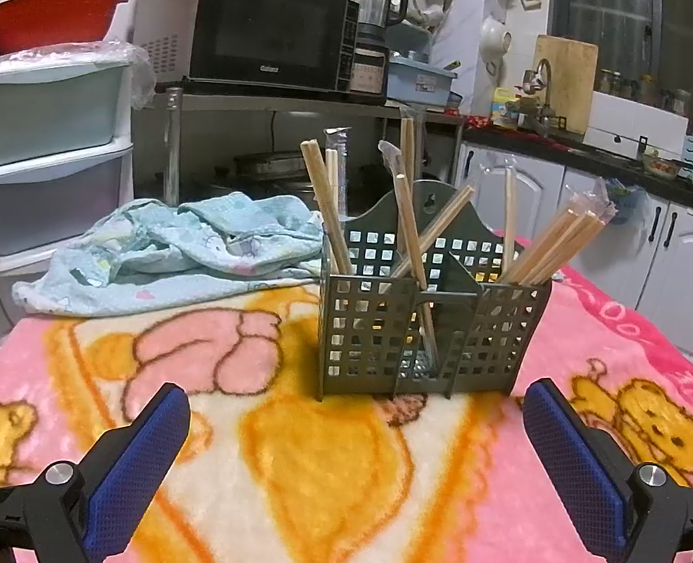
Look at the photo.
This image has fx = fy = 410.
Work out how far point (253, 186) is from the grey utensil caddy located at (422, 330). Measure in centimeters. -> 83.1 centimeters
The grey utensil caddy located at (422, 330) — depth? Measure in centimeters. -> 31.0 centimeters
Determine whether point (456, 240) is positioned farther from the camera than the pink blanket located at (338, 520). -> yes
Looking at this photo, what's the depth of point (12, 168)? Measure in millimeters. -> 477 millimeters
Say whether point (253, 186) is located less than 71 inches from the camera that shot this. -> yes
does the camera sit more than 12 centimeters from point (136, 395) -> yes
